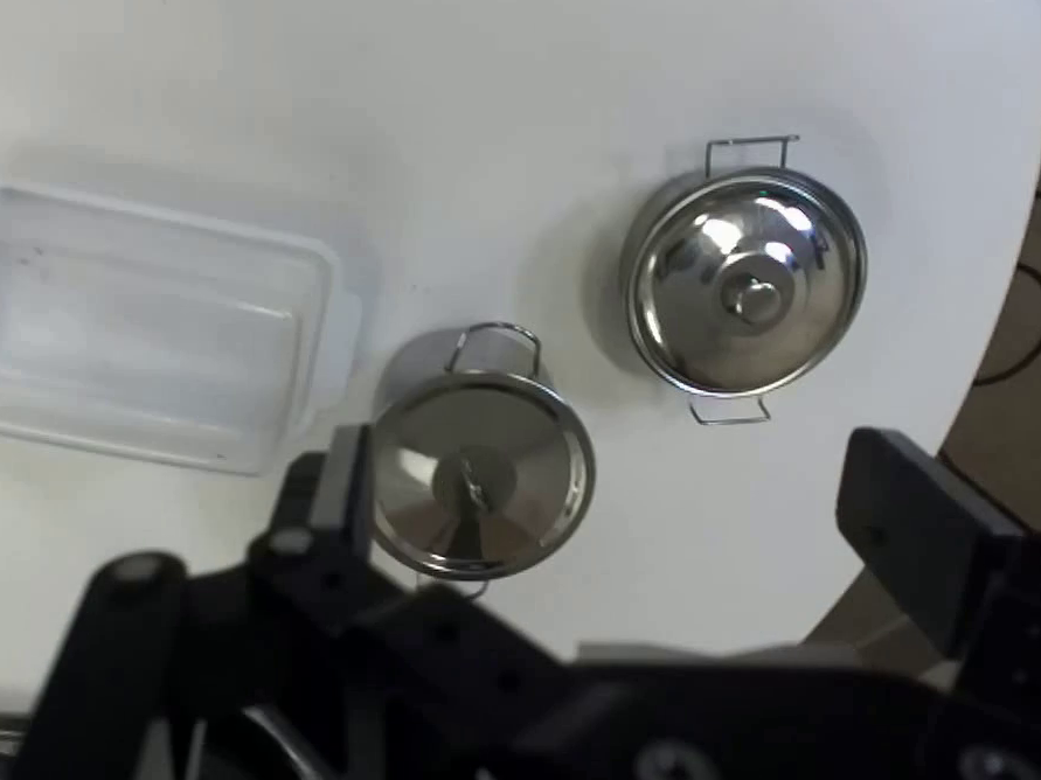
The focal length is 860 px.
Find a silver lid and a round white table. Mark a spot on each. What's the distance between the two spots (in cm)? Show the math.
Silver lid: pixel (721, 326), depth ≈ 35.5 cm
Round white table: pixel (394, 68), depth ≈ 36.5 cm
Difference in the image plane ≈ 17.5 cm
Depth difference = 36.5 − 35.5 = 1.0 cm
Distance = √(difference in the image plane² + depth difference²) = √(17.5² + 1.0²) = 17.5 cm
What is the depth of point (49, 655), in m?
0.465
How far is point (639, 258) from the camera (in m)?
0.352
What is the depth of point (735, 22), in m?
0.358
